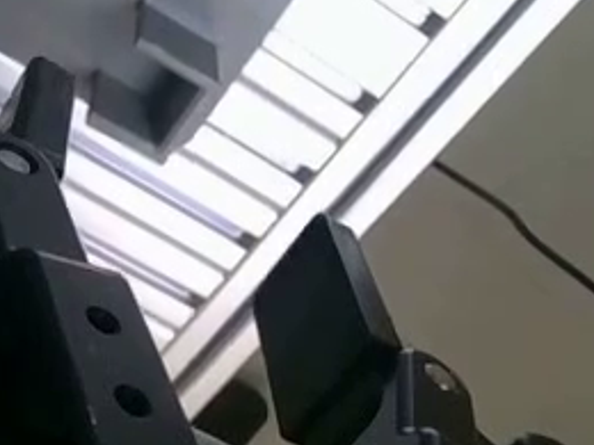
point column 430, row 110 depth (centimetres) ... 37.7
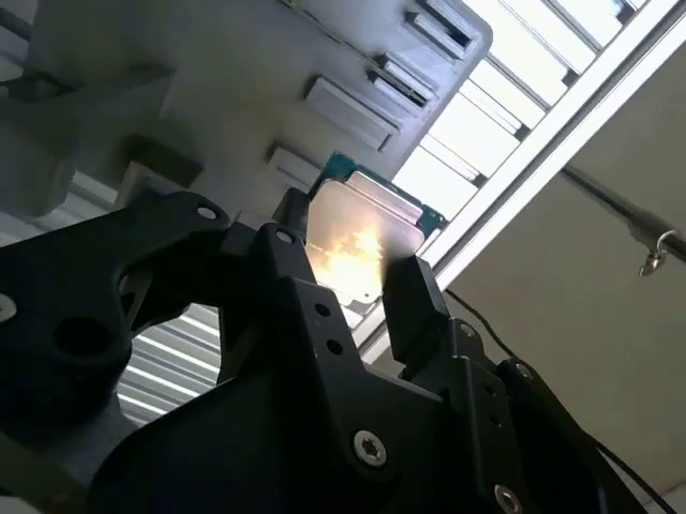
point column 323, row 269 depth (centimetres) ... 15.2
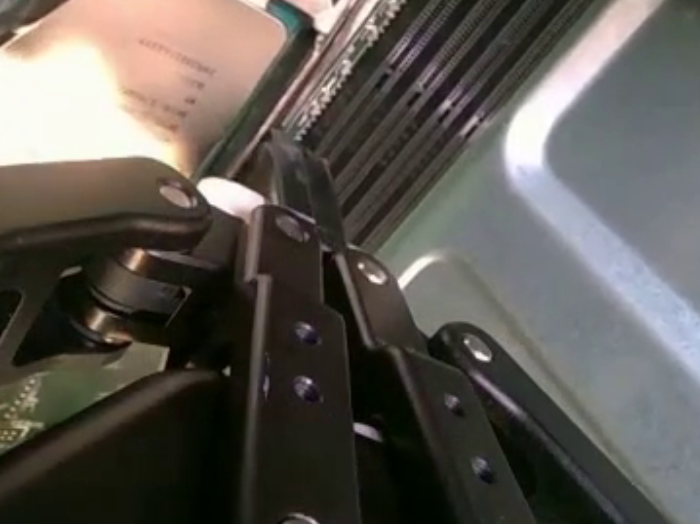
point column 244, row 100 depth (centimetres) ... 13.2
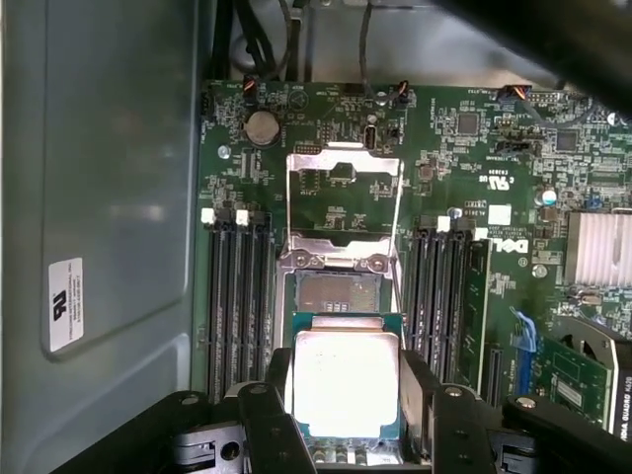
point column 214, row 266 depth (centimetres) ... 24.0
